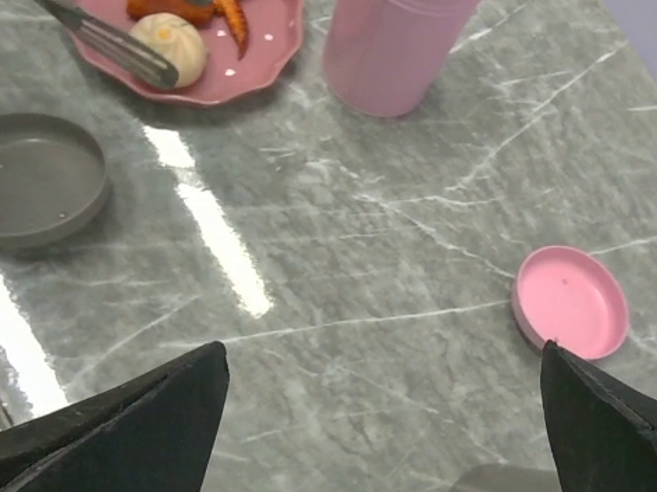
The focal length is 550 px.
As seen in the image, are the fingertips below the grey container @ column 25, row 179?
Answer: Yes
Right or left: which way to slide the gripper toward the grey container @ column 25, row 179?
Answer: left
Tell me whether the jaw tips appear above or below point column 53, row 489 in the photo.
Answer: Above
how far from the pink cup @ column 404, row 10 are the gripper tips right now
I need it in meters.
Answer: 0.315
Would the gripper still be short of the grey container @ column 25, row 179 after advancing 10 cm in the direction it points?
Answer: Yes
